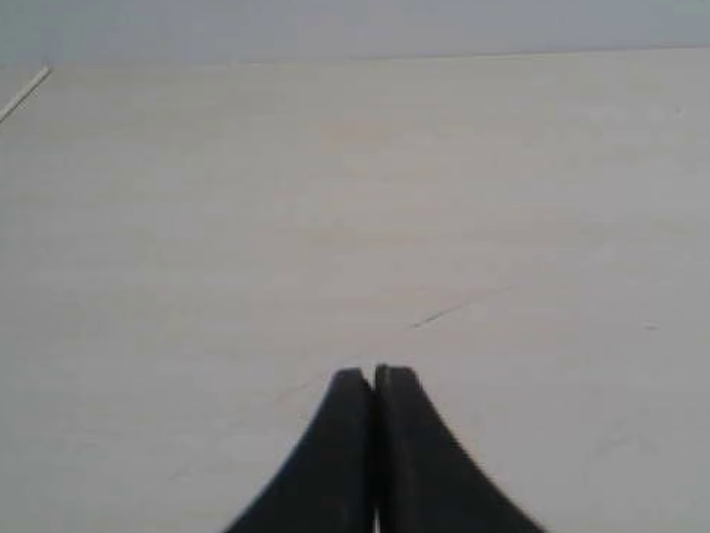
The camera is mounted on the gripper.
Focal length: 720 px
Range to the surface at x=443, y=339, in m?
around 0.374 metres
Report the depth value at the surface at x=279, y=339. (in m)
around 0.382 metres
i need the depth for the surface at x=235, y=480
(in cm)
around 31.8 centimetres
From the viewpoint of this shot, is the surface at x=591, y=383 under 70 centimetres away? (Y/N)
Y
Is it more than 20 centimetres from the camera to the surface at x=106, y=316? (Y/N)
Y
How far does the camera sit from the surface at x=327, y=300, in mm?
around 405 millimetres
